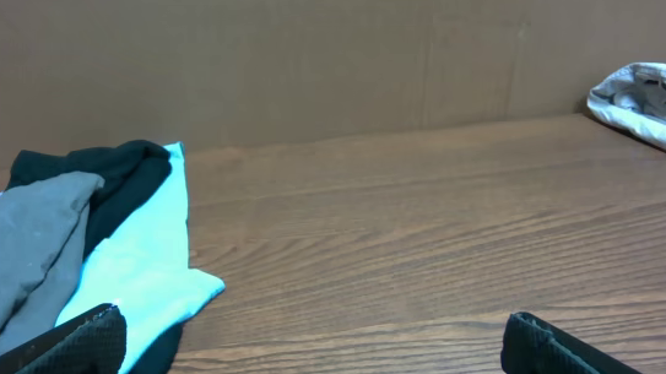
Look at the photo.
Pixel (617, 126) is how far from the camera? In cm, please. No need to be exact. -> 60
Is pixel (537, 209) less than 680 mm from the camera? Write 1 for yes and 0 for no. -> 1
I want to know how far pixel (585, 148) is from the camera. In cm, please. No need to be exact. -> 56
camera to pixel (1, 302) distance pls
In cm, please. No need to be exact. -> 29
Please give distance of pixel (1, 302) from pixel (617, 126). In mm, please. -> 762
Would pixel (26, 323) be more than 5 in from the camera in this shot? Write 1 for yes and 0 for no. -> 1
